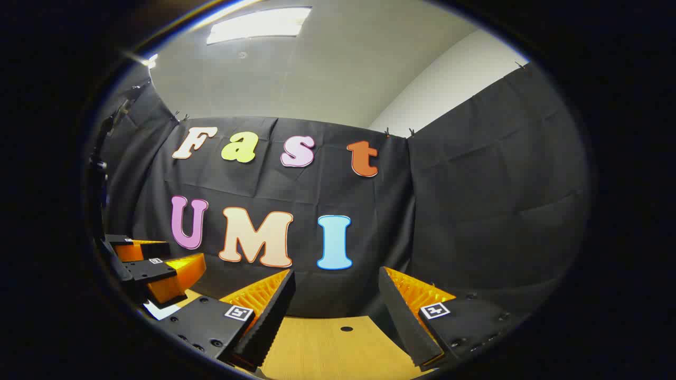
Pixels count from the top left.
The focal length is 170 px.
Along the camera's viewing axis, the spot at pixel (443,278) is 52.5 centimeters out.
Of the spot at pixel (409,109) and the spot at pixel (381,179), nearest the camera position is the spot at pixel (381,179).
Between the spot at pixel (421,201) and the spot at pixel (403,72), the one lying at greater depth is the spot at pixel (403,72).
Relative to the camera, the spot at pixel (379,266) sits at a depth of 71.1 centimeters.
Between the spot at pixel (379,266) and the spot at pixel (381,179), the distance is 51.8 centimeters.
